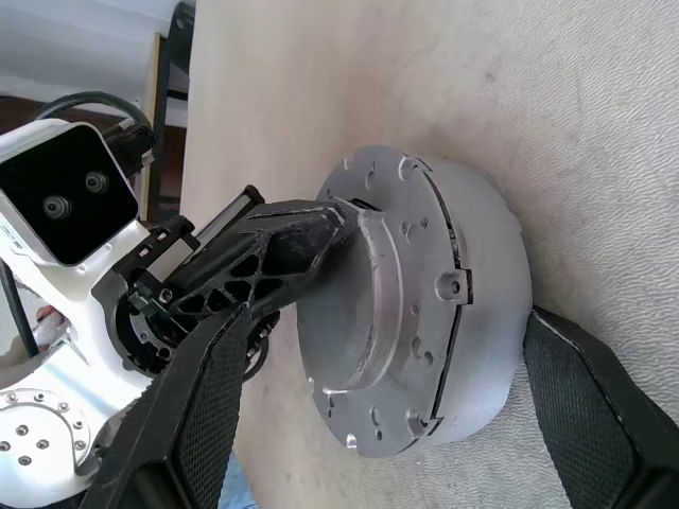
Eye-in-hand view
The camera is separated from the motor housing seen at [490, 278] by 92 millimetres.
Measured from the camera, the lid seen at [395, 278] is 104 millimetres away.
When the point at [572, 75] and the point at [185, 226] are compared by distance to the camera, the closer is the point at [572, 75].
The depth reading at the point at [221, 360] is 80 millimetres.
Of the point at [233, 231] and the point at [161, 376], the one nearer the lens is the point at [161, 376].
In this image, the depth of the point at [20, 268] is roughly 134 millimetres.
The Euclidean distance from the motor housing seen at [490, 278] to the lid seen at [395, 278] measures 23 millimetres.
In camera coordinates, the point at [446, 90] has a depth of 150 millimetres.
